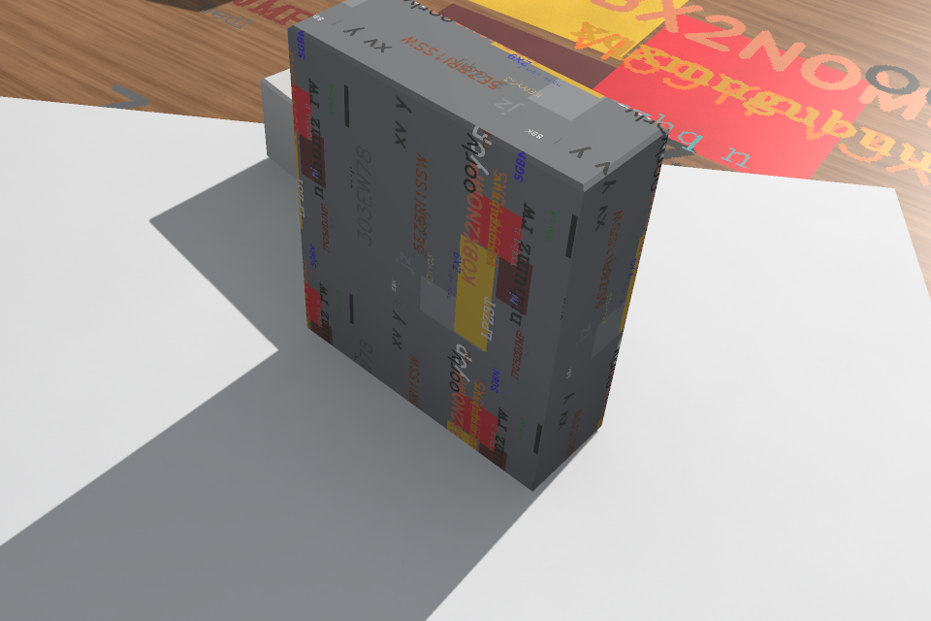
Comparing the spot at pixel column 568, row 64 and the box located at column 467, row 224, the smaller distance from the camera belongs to the box located at column 467, row 224.
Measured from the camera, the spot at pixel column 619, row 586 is 8.5 in away.
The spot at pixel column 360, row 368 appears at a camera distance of 10.0 in.
